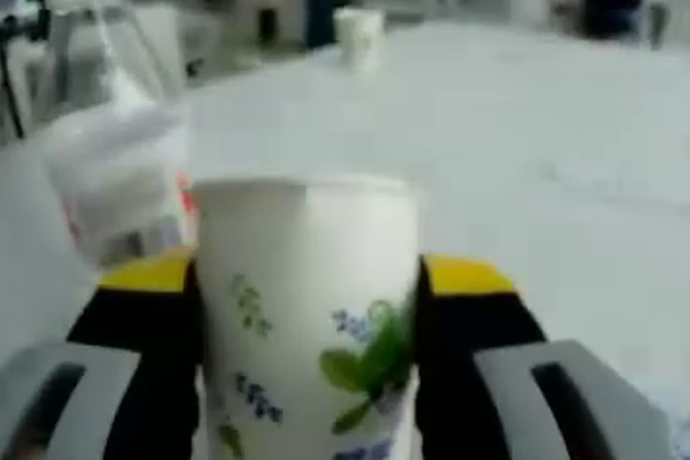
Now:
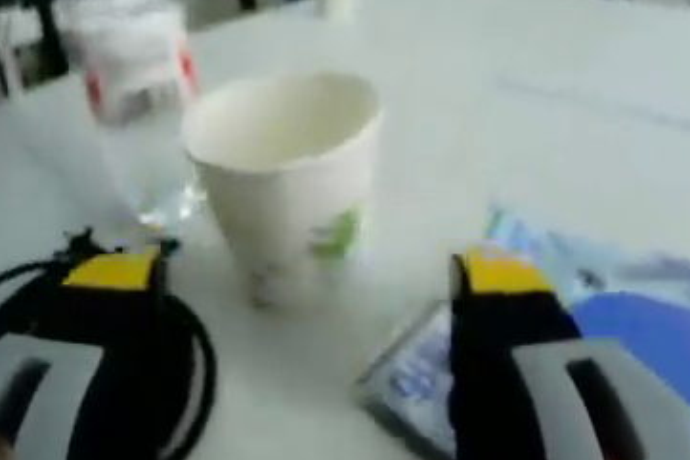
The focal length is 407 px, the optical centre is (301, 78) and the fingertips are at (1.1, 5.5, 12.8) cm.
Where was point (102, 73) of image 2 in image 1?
[79, 208]
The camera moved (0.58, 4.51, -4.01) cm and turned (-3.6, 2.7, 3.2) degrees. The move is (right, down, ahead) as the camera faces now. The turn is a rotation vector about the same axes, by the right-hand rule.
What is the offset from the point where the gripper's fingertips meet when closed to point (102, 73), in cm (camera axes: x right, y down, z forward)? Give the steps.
Match in image 1: (79, 208)
Lens distortion: too large to triangulate
Depth ≈ 16.4 cm
Right of the camera ≈ -8.8 cm
Down from the camera ≈ -0.2 cm
From the fingertips = (right, down, depth) - fingertips = (-8.8, -0.2, 16.4) - (1.1, 5.5, 12.8) = (-9.9, -5.7, 3.6) cm
Between the fingers? no
